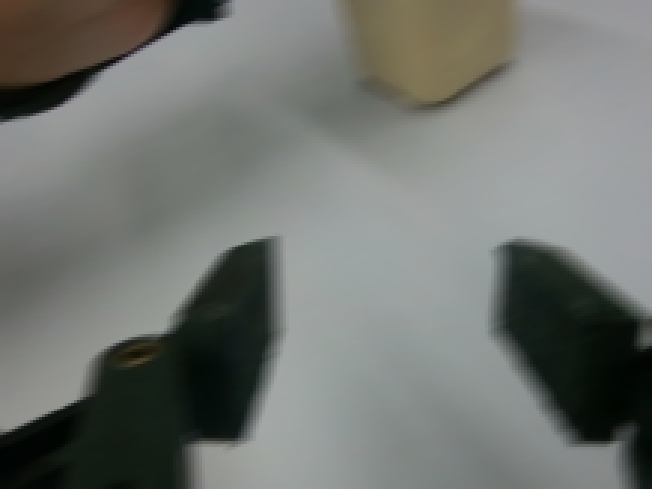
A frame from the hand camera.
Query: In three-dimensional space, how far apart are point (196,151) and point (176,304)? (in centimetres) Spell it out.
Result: twelve centimetres
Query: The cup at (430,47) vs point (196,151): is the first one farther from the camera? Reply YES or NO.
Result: NO
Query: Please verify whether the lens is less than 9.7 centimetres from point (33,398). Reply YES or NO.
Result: NO
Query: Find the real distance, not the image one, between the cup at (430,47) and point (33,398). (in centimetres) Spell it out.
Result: twenty-six centimetres
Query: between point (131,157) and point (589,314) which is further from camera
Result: point (131,157)
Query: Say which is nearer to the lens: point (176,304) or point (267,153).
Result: point (176,304)
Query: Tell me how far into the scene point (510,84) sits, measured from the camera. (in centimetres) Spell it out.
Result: twenty-five centimetres
